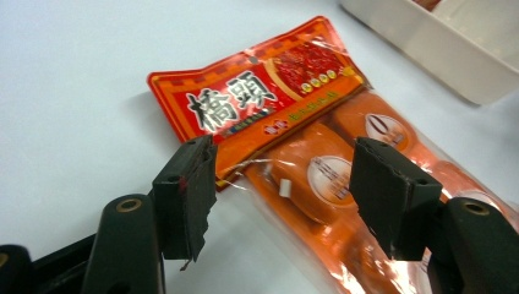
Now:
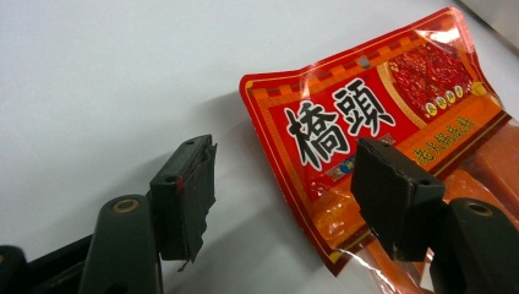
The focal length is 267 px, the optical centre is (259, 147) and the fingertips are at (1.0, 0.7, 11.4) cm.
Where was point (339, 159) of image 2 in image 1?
[230, 124]
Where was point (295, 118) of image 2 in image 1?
[196, 100]
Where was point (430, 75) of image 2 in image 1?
[307, 64]
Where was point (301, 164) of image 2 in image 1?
[199, 129]
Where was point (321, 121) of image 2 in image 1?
[216, 101]
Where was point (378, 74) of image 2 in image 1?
[264, 66]
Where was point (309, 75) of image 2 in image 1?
[208, 71]
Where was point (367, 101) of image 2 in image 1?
[254, 85]
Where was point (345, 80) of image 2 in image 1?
[237, 72]
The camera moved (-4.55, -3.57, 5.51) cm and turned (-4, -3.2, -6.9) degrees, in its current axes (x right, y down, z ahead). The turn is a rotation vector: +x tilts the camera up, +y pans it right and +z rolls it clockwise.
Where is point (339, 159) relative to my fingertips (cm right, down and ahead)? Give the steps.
Same point in image 1: (230, 124)
Lens distortion: small
With the camera's turn undone = (230, 124) rotated by (4, 3.2, 6.9) degrees = (249, 103)
Parallax in x = 249 - 339 = -90 px
Pixels from centre = 249 - 259 = -10 px
Depth = (focal length · move right - pixels from centre · move ahead) / parallax = (267 · (-4.55) - (-10) · 5.51) / (-90) = (-1214.85 - (-55.1)) / (-90) = -1159.75 / (-90) = 12.9 cm
Right of the camera = (x - centre x) · depth / focal length = (339 - 259) · 12.9 / 267 = 3.9 cm
Down from the camera = (y - centre y) · depth / focal length = (159 - 147) · 12.9 / 267 = 0.6 cm
Offset = (right, down, depth) - fingertips = (3.9, 0.6, 12.9) - (1.0, 0.7, 11.4) = (2.9, -0.1, 1.5) cm
Would the fingertips close on that exact spot? maybe
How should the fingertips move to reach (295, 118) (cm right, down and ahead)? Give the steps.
Same point in image 1: (196, 100)
Lens distortion: small
With the camera's turn undone = (196, 100) rotated by (4, 3.2, 6.9) degrees = (218, 75)
Parallax in x = 218 - 295 = -77 px
Pixels from centre = 218 - 259 = -41 px
Depth = (focal length · move right - pixels from centre · move ahead) / parallax = (267 · (-4.55) - (-41) · 5.51) / (-77) = (-1214.85 - (-225.91)) / (-77) = -988.94 / (-77) = 12.8 cm
Right of the camera = (x - centre x) · depth / focal length = (295 - 259) · 12.8 / 267 = 1.7 cm
Down from the camera = (y - centre y) · depth / focal length = (118 - 147) · 12.8 / 267 = -1.4 cm
Offset = (right, down, depth) - fingertips = (1.7, -1.4, 12.8) - (1.0, 0.7, 11.4) = (0.7, -2.1, 1.4) cm
Would the fingertips close on that exact spot? no
